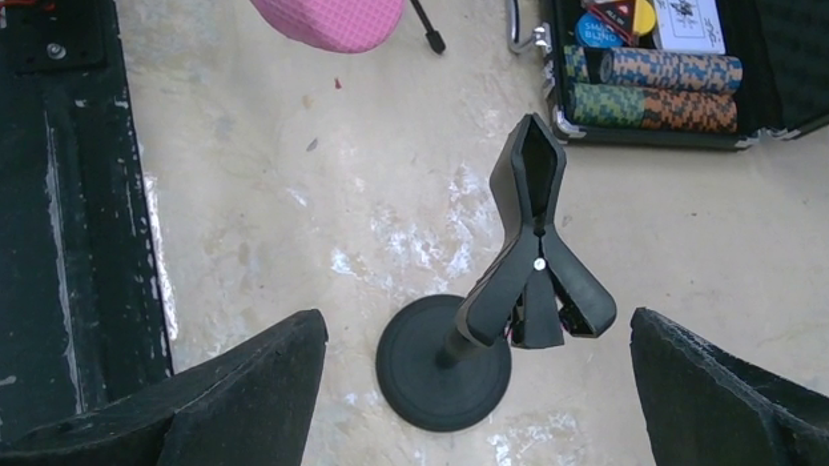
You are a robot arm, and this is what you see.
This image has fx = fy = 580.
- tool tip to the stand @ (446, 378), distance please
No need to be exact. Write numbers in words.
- Thirty-two centimetres
